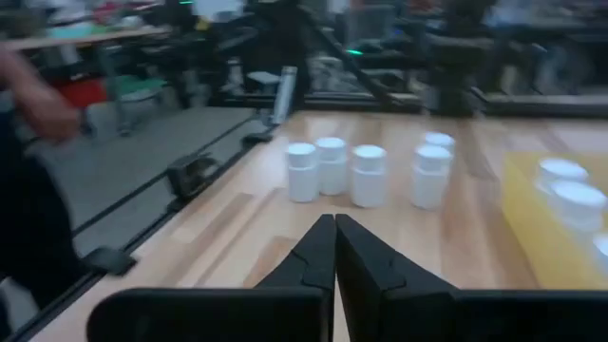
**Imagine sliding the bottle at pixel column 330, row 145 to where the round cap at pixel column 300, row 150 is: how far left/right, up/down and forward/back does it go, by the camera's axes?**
left by 37 mm, down by 7 mm and back by 7 mm

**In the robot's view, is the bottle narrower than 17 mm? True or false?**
false

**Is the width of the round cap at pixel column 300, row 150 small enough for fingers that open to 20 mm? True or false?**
false

